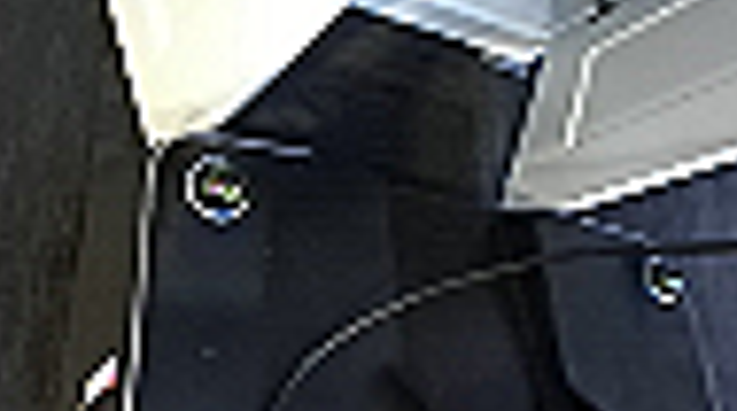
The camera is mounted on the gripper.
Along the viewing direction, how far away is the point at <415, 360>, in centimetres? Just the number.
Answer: 63.5
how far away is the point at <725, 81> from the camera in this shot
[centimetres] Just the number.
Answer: 85.2
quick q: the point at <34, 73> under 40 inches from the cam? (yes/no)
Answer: yes
